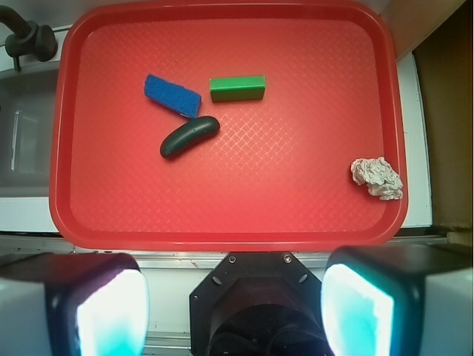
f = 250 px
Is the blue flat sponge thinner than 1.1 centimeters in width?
No
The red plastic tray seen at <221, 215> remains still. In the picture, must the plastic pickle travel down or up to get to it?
Down
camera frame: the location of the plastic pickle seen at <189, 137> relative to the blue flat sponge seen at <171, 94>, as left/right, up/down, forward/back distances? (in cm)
Right 2.0 centimeters, down 4.8 centimeters, back 0.4 centimeters
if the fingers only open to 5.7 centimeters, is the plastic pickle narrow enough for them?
Yes
